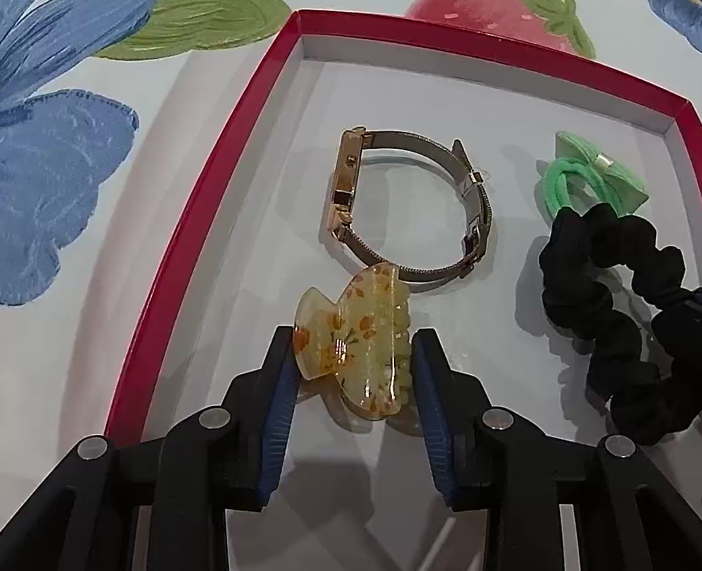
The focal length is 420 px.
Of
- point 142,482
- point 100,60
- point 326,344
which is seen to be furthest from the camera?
point 100,60

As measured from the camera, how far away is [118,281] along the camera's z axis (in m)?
0.13

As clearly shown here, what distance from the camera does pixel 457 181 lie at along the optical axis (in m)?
0.15

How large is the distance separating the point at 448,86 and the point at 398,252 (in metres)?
0.09

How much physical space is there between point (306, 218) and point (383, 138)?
1.69 inches

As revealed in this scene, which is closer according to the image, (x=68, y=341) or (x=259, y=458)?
(x=259, y=458)

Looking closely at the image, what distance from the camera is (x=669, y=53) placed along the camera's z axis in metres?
0.19

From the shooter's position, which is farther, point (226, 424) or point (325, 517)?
point (325, 517)

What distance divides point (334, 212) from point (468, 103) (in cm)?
8.9

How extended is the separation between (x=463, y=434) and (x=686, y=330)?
9.0 centimetres

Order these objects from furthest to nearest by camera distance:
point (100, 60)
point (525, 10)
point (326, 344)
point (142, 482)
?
point (525, 10) > point (100, 60) > point (326, 344) > point (142, 482)

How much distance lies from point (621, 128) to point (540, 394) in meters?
0.14

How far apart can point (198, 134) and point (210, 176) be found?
0.04m

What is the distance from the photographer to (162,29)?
16.7 centimetres

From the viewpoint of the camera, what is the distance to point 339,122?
163 millimetres

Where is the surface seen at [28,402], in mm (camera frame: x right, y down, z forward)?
(-114, 46, 112)

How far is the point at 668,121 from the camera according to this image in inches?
6.40

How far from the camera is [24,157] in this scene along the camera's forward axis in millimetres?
139

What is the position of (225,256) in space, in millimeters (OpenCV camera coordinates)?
(-43, -10, 139)

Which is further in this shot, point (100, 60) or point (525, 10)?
point (525, 10)

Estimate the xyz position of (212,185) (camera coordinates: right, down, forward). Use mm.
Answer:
(-46, -33, 131)

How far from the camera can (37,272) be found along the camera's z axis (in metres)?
0.13

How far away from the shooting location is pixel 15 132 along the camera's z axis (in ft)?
0.47
